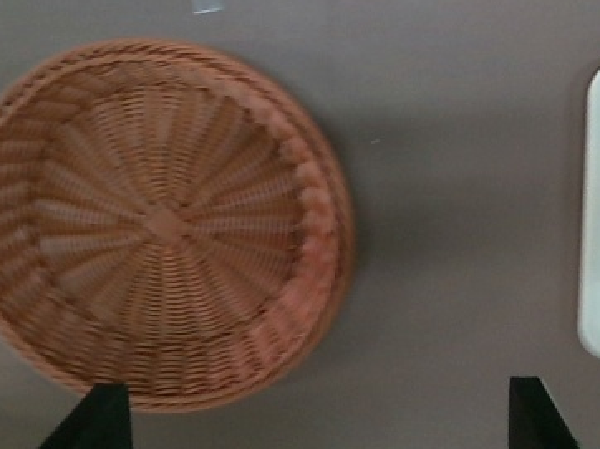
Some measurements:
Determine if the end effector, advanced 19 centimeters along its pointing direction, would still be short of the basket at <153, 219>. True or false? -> true
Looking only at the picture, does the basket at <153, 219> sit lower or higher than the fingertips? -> higher
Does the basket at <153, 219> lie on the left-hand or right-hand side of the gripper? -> left
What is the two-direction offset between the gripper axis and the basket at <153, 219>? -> left: 15.7 centimeters, down: 6.1 centimeters
